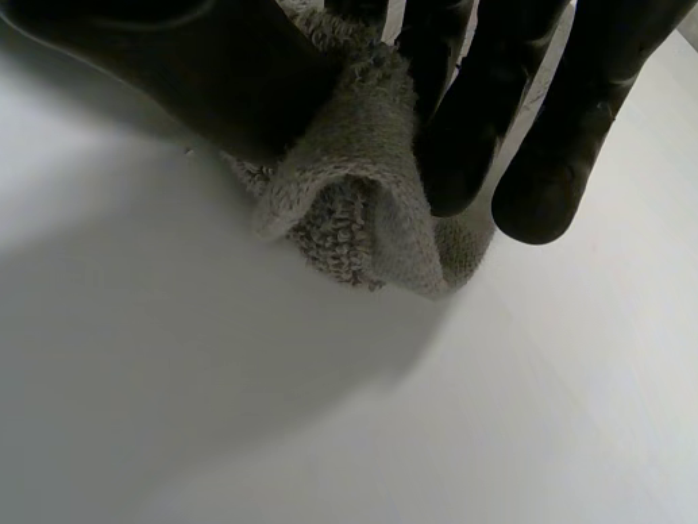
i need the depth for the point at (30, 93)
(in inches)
5 inches.
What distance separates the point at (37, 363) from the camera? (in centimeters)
11 centimeters.
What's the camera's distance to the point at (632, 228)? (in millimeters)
257 millimeters.
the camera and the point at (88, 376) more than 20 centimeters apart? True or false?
False.
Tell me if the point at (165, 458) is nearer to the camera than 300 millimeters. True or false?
True.
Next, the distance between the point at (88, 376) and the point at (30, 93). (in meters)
0.07 meters.
